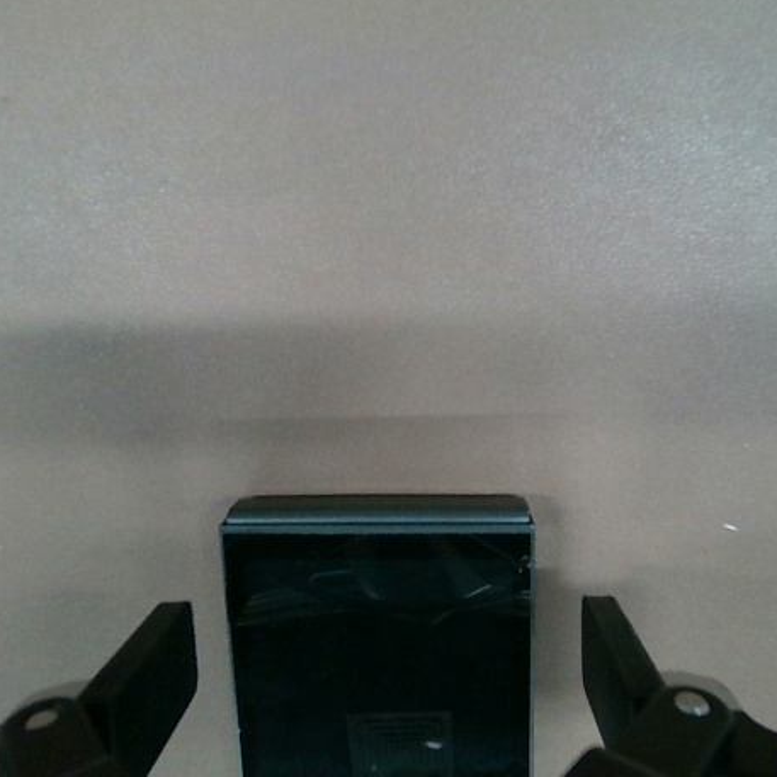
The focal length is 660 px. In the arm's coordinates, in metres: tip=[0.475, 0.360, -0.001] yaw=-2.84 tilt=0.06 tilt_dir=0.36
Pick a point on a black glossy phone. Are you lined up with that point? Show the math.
Black glossy phone: at (376, 643)
Spot straight below the gripper: (389, 611)
Offset right in the image ≈ -0.001 m
Offset up in the image ≈ 0.000 m
Image right, in the arm's axes = (cos(yaw), sin(yaw)) = (cos(-2.84), sin(-2.84)) = (-0.955, -0.297)
Image up, in the arm's axes = (-sin(yaw), cos(yaw)) = (0.297, -0.955)
Move = offset right × image right + offset up × image up = -0.001 × (-0.955, -0.297) + 0.000 × (0.297, -0.955) = (0.001, 0.000) m
Goal = tip + move = (0.475, 0.360) + (0.001, 0.000) = (0.476, 0.360) m
Length of the move = √(0.001² + 0.000²) = 0.001 m
Lined up (within 0.02 m)? 0.001 < 0.02, so yes
